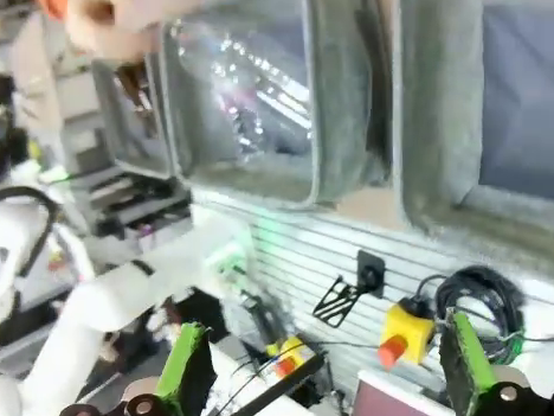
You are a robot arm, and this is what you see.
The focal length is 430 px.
Give the pixel coordinates of any basket. (Use "NOT_FOUND" if it's out of view.) <431, 115>
